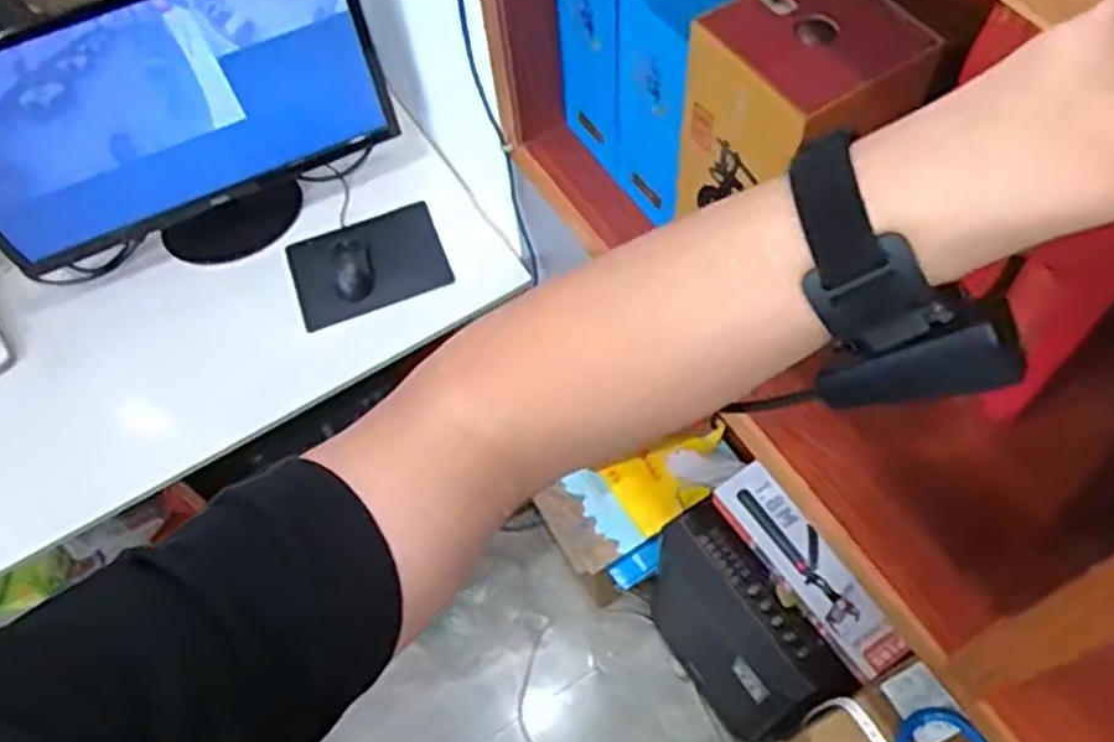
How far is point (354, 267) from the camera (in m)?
1.194
